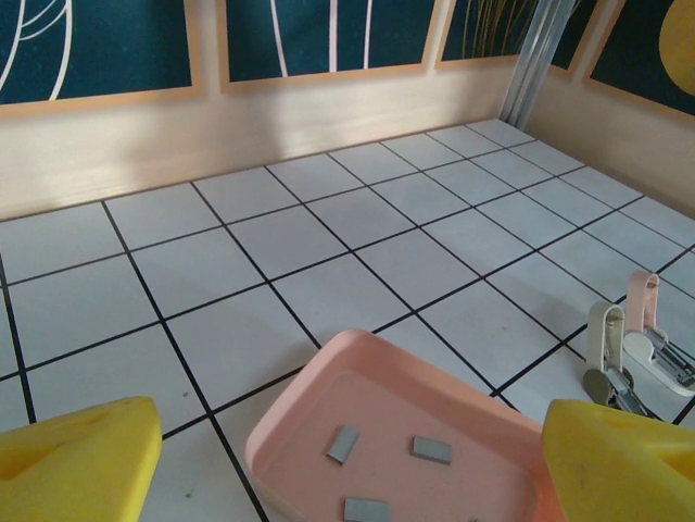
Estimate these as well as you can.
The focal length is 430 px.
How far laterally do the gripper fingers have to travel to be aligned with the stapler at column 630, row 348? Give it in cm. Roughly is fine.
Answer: right 26 centimetres
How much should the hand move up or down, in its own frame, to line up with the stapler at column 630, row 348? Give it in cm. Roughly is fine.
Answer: down 17 centimetres
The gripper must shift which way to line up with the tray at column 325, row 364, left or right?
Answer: left
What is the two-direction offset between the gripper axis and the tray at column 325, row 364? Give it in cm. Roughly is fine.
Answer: left 2 centimetres, then down 13 centimetres
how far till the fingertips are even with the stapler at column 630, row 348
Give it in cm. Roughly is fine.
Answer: approx. 25 centimetres
